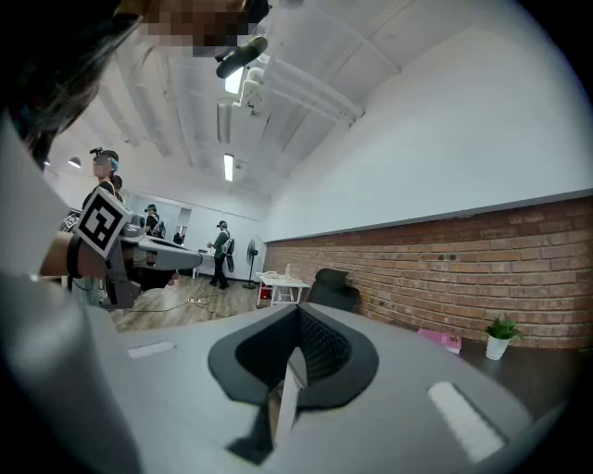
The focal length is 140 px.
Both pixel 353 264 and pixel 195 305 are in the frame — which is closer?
pixel 353 264

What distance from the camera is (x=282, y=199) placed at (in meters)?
3.209

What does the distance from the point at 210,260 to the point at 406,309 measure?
434.0 cm

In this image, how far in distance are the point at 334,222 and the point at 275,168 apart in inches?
93.46

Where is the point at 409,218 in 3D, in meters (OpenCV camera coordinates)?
(0.660, -0.093, 0.707)

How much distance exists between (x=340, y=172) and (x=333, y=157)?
1.143 feet

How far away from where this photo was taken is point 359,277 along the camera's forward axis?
1101 millimetres

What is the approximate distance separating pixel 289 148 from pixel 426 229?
8.211 ft

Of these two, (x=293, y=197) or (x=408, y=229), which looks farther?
(x=293, y=197)

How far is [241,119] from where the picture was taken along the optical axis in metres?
1.475

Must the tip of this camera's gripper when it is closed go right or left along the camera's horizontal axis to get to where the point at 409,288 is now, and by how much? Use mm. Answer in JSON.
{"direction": "right", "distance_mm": 709}

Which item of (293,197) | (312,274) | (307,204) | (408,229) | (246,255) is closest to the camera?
(408,229)

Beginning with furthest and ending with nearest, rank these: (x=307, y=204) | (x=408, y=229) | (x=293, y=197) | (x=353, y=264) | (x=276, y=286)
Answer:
(x=293, y=197) > (x=307, y=204) > (x=276, y=286) > (x=353, y=264) > (x=408, y=229)

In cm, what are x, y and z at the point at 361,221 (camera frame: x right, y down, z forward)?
(49.9, -10.1, 105.0)

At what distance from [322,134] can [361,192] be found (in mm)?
1508

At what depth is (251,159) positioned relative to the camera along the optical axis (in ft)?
9.331

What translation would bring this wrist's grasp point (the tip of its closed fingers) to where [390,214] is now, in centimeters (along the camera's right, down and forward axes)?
(61.5, -18.6, 71.9)

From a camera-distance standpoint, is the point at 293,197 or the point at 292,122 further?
the point at 293,197

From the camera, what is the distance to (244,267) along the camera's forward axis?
3.886 m

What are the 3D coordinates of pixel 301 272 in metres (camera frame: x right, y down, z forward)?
(0.040, 0.562, 2.001)

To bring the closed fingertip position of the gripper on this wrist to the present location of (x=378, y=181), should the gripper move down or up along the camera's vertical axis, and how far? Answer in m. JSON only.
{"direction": "up", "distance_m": 0.455}

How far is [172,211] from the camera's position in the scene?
3381 mm

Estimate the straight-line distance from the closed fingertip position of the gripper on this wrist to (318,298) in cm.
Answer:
124.6

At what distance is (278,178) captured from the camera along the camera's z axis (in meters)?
3.421

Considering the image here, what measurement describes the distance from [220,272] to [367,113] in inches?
155.87

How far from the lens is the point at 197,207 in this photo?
3566 mm

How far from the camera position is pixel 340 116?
1263mm
